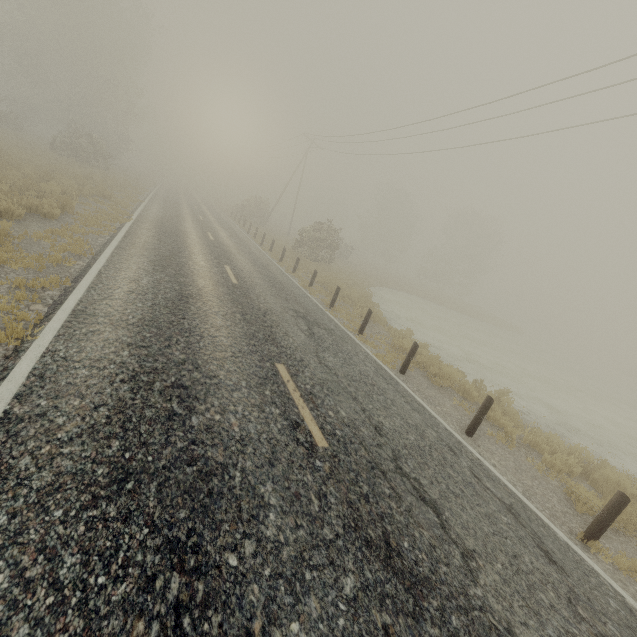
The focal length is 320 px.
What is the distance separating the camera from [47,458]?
9.62 ft

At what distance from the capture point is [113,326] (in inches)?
214

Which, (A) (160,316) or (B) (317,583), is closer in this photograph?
(B) (317,583)

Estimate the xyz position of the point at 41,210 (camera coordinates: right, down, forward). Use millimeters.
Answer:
(-8779, -3425, 10145)

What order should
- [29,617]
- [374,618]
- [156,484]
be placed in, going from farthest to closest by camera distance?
[156,484], [374,618], [29,617]

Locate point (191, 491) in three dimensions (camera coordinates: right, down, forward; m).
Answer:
(-1.23, 1.68, 3.11)

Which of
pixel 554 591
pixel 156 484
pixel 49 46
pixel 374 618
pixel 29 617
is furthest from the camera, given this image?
pixel 49 46

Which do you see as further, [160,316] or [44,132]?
[44,132]

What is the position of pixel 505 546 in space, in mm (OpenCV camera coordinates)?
(2383, 2903, 4072)

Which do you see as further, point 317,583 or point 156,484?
point 156,484

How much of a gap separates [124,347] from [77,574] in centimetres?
332

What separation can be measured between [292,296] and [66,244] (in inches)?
272

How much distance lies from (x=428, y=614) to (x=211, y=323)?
5808mm

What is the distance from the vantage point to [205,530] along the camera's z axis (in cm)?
281

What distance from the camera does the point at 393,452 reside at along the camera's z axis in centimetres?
501

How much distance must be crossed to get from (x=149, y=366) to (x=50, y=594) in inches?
116

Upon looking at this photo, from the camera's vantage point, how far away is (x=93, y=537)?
97.4 inches

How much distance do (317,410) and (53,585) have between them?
3.61 m

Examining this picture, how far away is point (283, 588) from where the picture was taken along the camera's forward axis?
103 inches

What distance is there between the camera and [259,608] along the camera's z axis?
2.41m

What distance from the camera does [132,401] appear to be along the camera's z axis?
396 centimetres

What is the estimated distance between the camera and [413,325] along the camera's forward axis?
19661 mm
